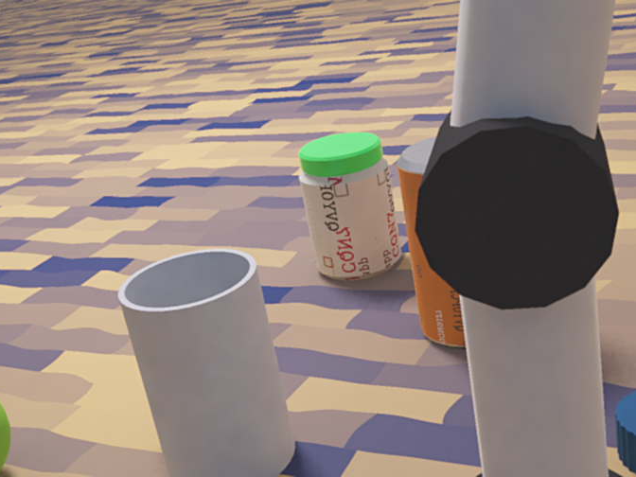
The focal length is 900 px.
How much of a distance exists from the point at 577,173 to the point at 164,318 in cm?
22.5

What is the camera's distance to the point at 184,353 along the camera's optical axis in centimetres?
43.3

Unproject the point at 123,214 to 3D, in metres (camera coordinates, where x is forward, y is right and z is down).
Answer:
(0.931, -0.202, -0.025)

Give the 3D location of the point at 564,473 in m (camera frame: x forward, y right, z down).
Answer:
(0.328, 0.090, 0.086)

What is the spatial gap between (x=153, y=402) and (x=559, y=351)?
0.228 metres

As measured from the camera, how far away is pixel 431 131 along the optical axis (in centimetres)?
101.6

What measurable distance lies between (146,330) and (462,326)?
207 mm

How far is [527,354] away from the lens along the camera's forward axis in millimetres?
311

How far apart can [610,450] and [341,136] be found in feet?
1.081

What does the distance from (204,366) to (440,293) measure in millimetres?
173

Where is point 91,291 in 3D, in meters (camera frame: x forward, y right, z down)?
(0.751, -0.190, 0.045)

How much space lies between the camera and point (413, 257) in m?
0.558

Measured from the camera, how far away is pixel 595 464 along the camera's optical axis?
334 mm

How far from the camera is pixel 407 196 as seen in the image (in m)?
0.538

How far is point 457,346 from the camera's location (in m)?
0.558

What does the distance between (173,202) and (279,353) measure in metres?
0.383

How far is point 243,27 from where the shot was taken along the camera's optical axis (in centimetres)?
204.6

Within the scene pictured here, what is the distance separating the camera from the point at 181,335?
42.9 centimetres
